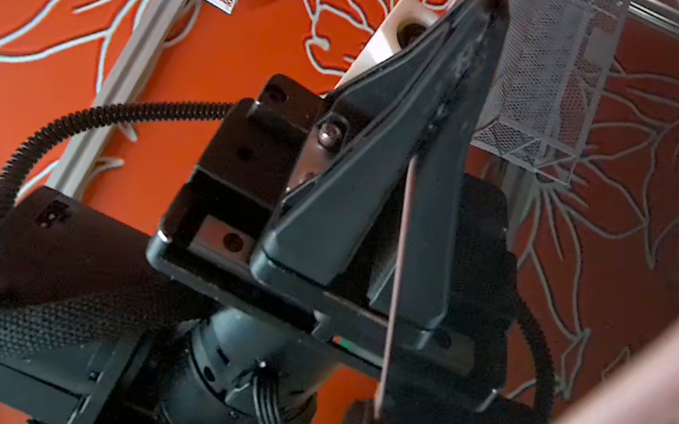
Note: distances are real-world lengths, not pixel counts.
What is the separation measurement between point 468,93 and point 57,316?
0.510 ft

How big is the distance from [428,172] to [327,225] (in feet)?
0.094

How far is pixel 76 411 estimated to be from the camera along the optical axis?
0.231 meters

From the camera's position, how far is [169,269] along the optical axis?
162mm

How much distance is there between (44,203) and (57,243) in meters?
0.016

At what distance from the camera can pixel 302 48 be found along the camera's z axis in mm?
724

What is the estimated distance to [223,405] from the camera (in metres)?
0.214

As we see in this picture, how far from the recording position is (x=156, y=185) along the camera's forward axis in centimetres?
69.7

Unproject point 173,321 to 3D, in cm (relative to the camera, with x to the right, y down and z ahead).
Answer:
(-5.9, 3.5, 22.2)

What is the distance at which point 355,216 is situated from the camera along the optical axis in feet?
0.463

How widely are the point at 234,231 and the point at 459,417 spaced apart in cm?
9.1

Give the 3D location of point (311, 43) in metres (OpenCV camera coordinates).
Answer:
(-0.036, -0.214, 0.727)

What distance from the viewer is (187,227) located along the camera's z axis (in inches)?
6.38

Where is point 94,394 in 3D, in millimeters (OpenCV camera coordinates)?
(-85, 58, 226)

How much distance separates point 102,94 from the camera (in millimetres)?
664

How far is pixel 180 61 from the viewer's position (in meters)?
0.692
